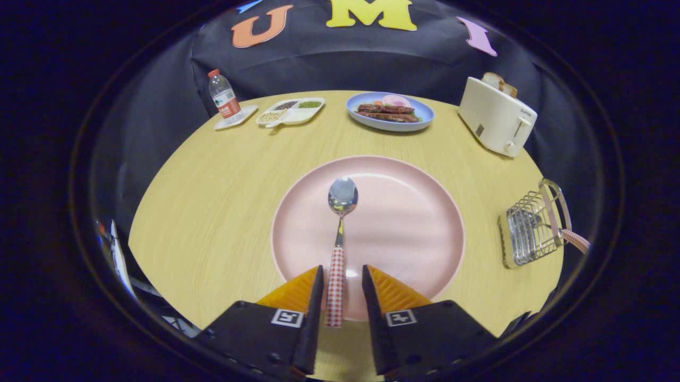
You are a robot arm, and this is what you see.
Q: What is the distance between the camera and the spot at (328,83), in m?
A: 0.533 m
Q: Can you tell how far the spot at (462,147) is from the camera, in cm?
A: 28.4 cm
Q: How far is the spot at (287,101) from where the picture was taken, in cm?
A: 41.3 cm
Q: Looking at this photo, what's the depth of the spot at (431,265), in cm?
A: 14.2 cm
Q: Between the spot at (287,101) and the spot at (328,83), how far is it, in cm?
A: 24.4 cm
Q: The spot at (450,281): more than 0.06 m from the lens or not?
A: yes
